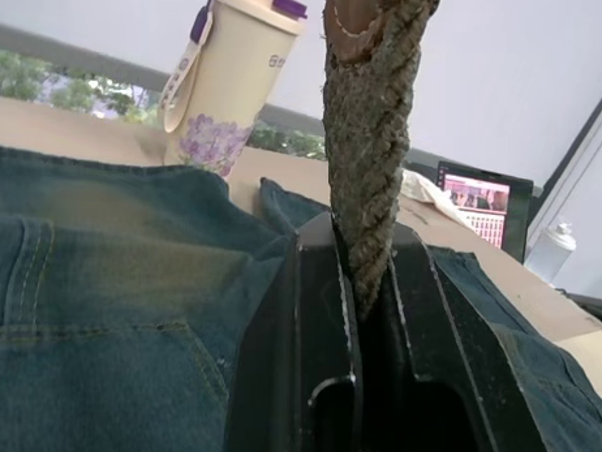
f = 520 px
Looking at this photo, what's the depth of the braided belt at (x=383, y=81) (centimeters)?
Its depth is about 6.5 cm.
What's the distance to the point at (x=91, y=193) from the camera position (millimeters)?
Its depth is about 358 mm.
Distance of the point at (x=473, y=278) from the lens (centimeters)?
That's 56.8 cm.
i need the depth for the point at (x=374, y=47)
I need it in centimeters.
6.7 cm.
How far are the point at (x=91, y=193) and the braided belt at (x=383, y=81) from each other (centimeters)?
roughly 33.3 cm
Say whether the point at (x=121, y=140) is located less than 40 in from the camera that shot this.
Yes
